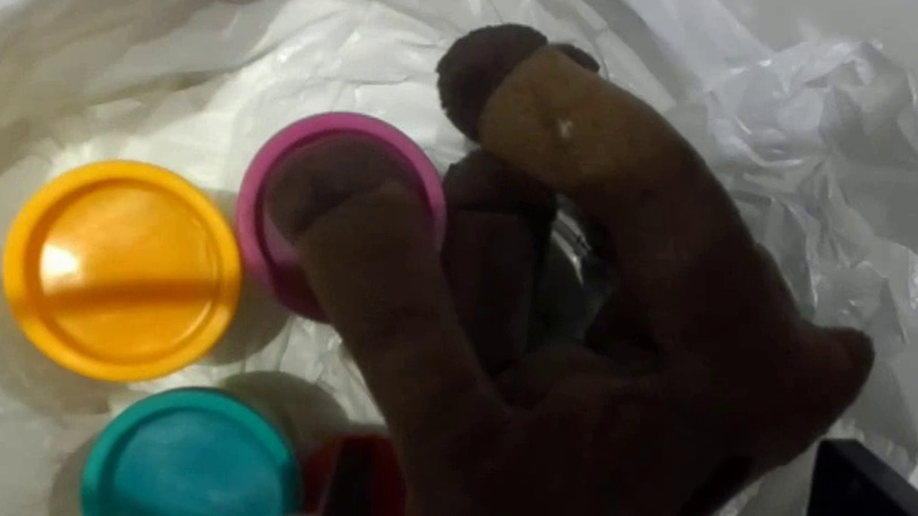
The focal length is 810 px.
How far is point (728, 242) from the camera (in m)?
0.16
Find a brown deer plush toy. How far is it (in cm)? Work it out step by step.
Position in the image: (580, 445)
Edge pixels: (396, 441), (704, 163)
Size in pixels = √((704 - 396)² + (441 - 163)²) = 415 px
Actual size ≈ 8.4 cm
Depth = focal length · actual size / size in pixels = 810 · 8.4 / 415 = 16.4 cm
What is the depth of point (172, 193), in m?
0.18
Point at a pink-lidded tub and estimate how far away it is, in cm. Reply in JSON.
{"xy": [267, 253], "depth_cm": 19.0}
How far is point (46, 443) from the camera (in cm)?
23.1
